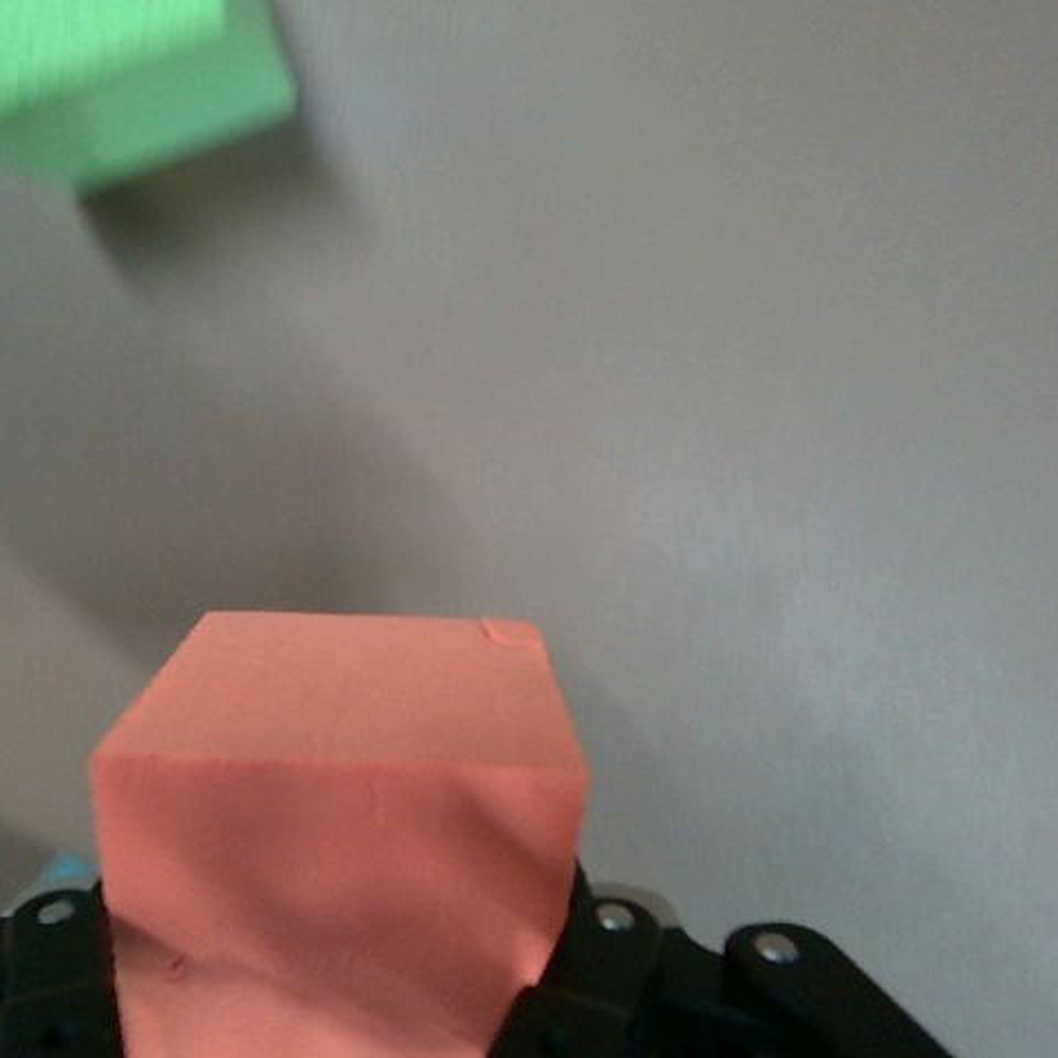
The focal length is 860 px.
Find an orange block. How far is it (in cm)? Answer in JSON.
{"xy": [340, 803], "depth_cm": 10.5}
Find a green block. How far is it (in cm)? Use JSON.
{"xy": [84, 93], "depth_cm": 15.5}
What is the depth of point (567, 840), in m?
0.107
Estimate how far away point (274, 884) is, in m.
0.108
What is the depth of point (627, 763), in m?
0.233
